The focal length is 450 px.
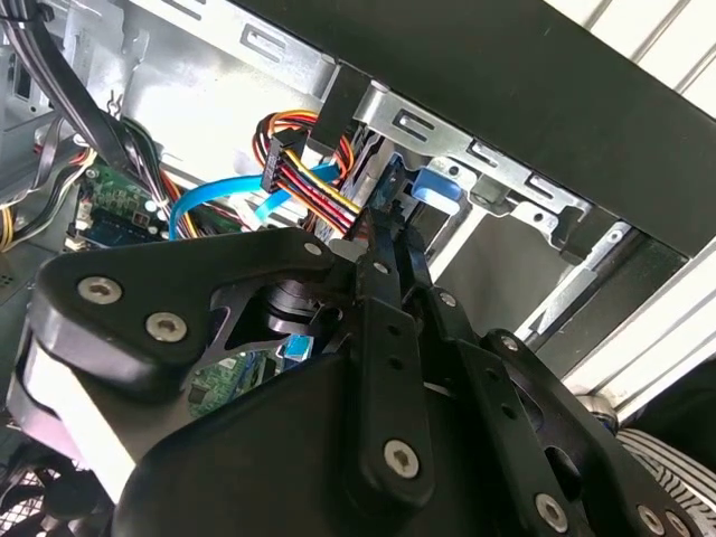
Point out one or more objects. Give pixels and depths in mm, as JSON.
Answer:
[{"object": "blue rail", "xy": [430, 188], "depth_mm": 147}]

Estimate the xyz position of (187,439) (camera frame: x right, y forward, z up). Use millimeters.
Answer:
(-23, 60, -24)

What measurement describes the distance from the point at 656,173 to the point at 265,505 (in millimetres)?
138

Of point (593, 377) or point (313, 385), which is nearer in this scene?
point (313, 385)

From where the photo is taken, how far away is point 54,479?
0.333 metres

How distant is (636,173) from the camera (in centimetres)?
13.1

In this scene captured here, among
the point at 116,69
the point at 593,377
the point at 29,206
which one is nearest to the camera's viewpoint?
the point at 116,69

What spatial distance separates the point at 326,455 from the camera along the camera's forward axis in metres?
0.067

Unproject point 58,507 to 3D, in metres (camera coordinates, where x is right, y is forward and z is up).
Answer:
(-0.216, 0.319, -0.175)

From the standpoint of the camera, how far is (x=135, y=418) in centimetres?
6.5

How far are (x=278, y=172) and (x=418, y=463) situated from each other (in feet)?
0.377

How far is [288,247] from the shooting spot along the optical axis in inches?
4.19

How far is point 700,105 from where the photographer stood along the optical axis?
0.954 feet

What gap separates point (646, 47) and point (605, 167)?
0.210 metres

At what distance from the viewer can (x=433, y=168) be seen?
0.146 metres

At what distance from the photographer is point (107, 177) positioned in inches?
11.77

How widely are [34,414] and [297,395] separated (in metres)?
0.045

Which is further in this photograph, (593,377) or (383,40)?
(593,377)
